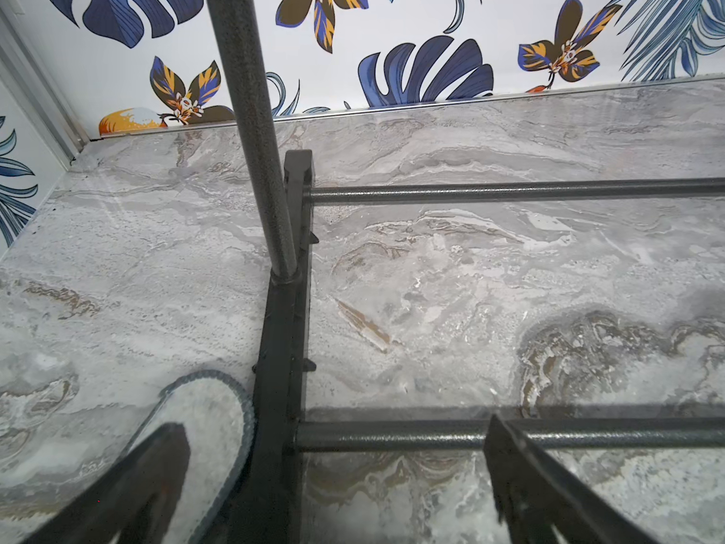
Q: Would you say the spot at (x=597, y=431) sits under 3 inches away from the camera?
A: no
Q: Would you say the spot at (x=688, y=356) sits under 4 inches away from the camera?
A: no
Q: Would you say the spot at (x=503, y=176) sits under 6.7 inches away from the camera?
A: no
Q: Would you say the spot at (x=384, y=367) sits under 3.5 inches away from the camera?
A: no
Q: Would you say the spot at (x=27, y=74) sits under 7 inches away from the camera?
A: no
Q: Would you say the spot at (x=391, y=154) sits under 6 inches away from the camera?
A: no
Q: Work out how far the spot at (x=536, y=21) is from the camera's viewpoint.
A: approximately 16.0 inches
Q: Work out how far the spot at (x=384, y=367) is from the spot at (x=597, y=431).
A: approximately 4.4 inches
